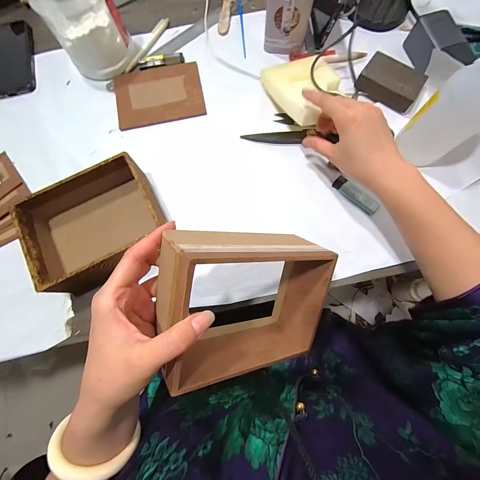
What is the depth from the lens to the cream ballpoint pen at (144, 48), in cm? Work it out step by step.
Edge pixels: (167, 18), (126, 73)
Actual size parallel to the image plane ≈ 13.2 cm
Size in the image = √((167 − 126)² + (73 − 18)²) = 69 px
Focal length ≈ 250 px
Depth = focal length × actual size / size in the image = 250 × 13.2 / 69 = 47.8 cm
